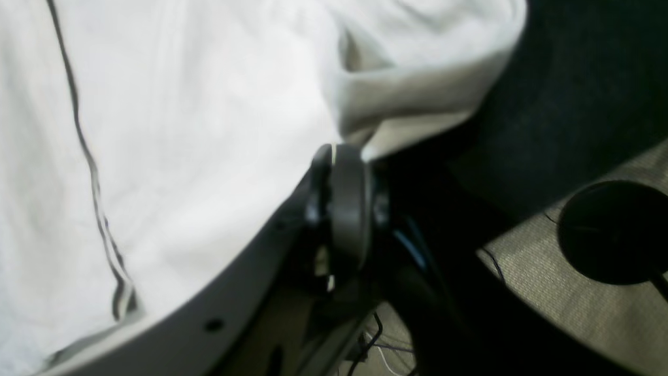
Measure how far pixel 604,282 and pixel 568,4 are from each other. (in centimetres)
I get 78.7 centimetres.

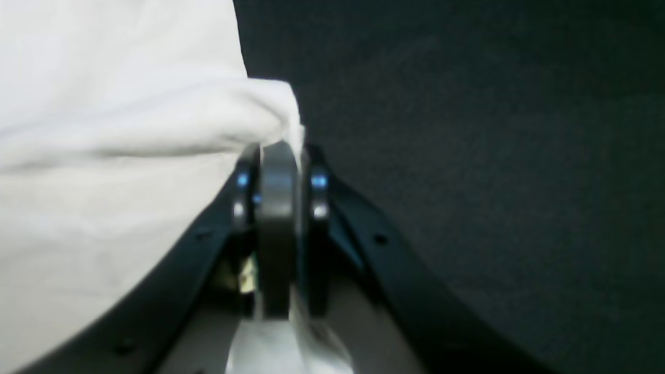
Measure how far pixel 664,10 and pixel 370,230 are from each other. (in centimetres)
I get 23.0 centimetres.

